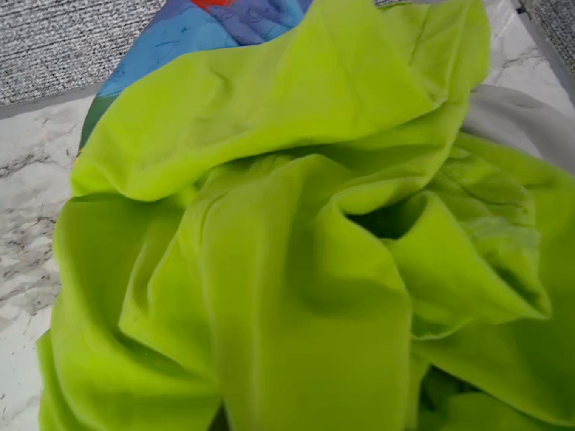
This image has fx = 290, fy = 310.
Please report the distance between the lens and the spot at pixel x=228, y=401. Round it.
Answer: 0.06 m.
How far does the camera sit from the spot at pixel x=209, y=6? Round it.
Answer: 0.26 m.
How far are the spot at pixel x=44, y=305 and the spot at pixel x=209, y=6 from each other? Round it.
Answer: 0.30 m.
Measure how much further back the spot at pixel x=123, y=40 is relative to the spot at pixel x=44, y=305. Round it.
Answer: 0.07 m.
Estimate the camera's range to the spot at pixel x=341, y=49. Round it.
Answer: 0.11 m.
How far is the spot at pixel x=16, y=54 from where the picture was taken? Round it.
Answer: 0.32 m.
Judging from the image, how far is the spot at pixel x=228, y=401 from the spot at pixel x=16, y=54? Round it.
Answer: 0.44 m.
